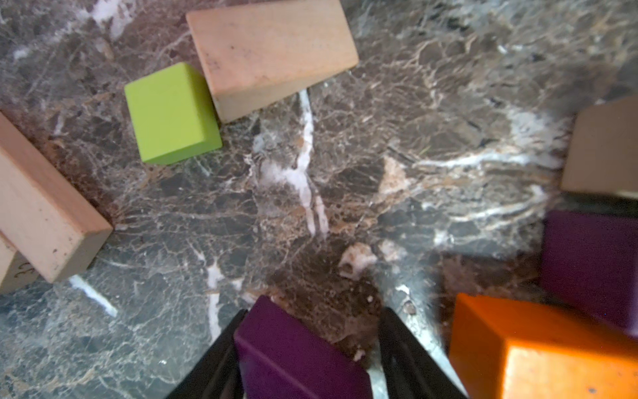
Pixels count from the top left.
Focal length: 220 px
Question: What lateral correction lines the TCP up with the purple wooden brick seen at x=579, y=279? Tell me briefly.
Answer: From here, 87 millimeters to the right.

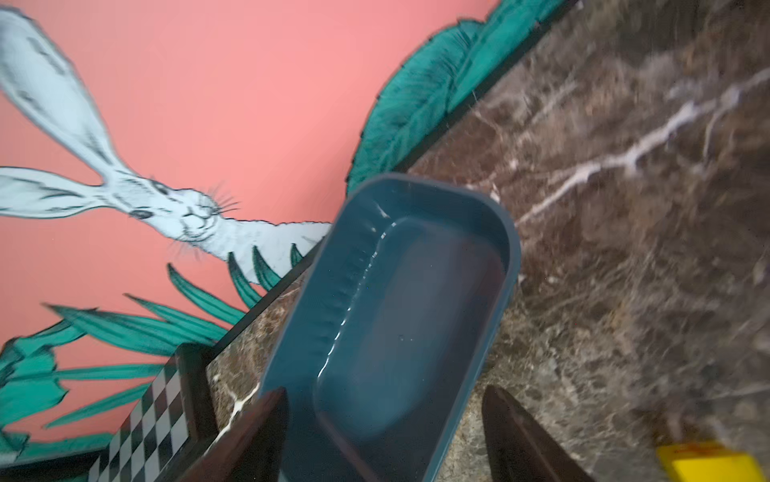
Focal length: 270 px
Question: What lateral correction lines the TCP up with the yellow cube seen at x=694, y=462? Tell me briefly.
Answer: From here, 154 millimeters to the right.

